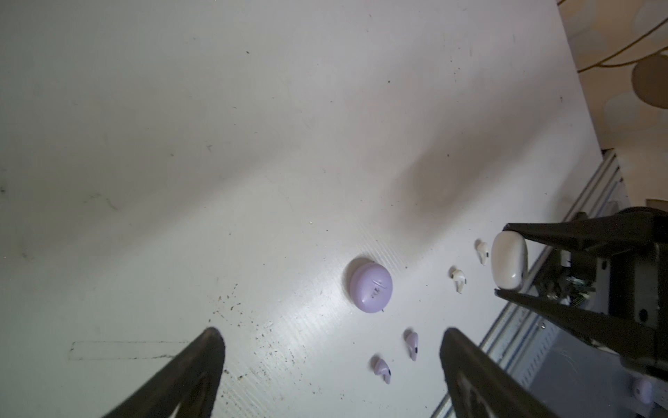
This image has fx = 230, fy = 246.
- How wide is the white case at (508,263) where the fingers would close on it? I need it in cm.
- 3.0 cm wide.
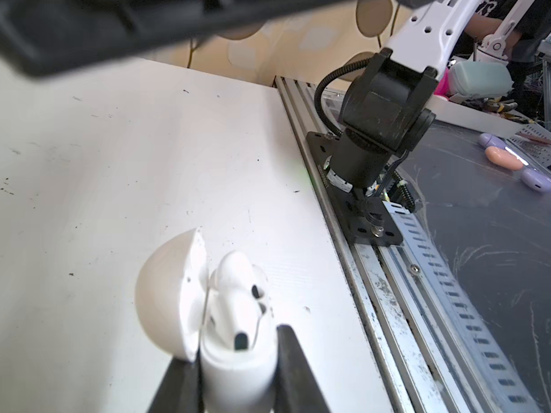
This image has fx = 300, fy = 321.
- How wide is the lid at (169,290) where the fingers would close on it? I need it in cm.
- 1.9 cm wide.
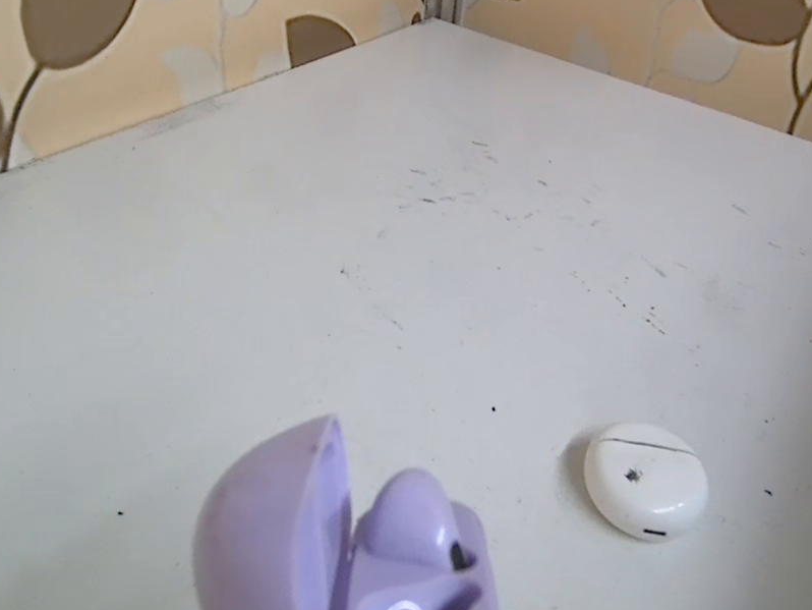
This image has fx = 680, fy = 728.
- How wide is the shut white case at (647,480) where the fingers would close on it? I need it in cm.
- 5.0 cm wide.
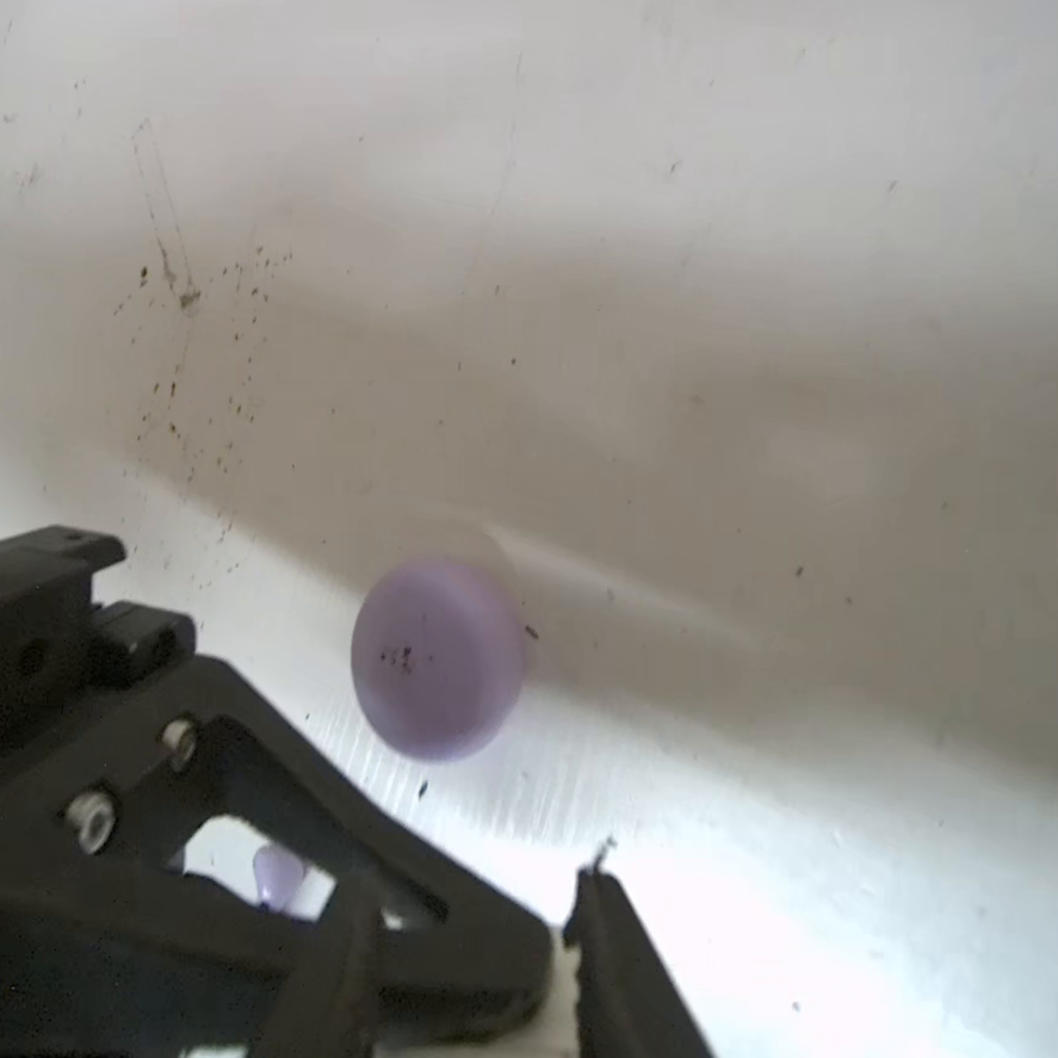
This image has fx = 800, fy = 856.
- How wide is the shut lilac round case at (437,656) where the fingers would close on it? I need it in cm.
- 4.6 cm wide.
